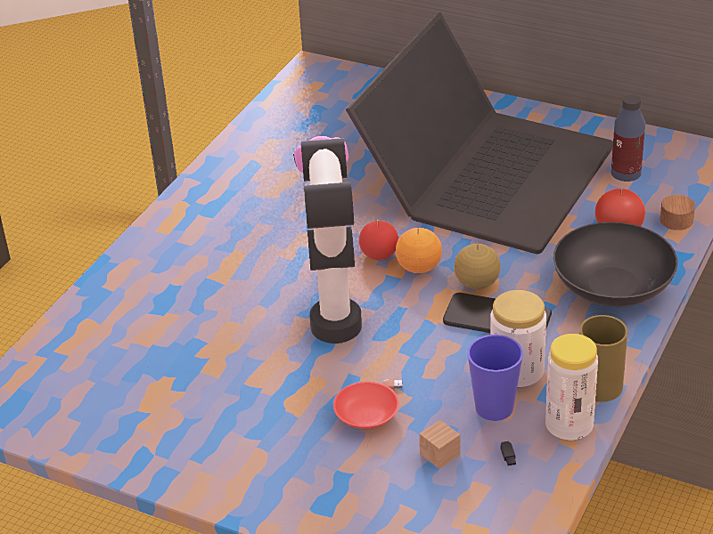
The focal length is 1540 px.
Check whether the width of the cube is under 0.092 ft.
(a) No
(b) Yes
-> (a)
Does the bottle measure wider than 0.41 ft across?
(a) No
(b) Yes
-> (a)
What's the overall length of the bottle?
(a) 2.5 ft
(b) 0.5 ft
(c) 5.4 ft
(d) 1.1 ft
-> (b)
